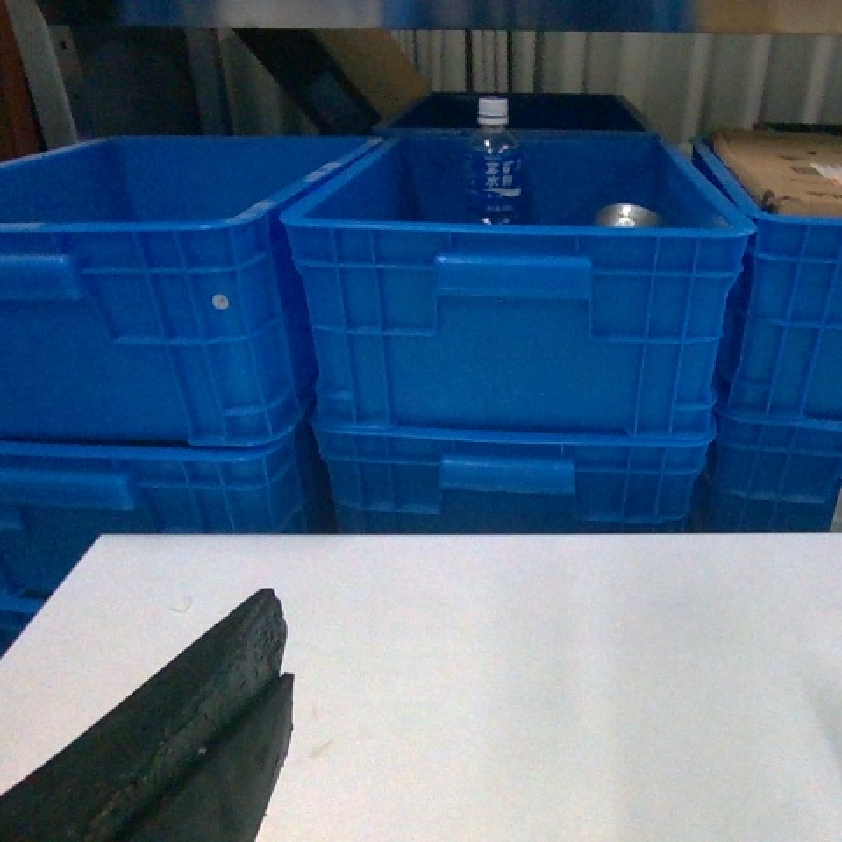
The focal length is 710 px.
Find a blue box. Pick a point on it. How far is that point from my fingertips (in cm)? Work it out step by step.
Where the fingertips would meet: at (579, 600), depth ≈ 10.0 cm
Blue box: at (558, 323), depth ≈ 48.6 cm
Forward = object depth - fingertip depth = 48.6 - 10.0 = 38.6 cm
Right of the fingertips ≈ 1.9 cm
Down from the fingertips ≈ -10.2 cm
Total distance = √(forward² + right² + down²) = √(38.6² + 1.9² + (-10.2)²) = 40.0 cm
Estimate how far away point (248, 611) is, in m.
0.091
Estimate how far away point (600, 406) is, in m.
0.521
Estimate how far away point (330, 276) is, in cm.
47.6
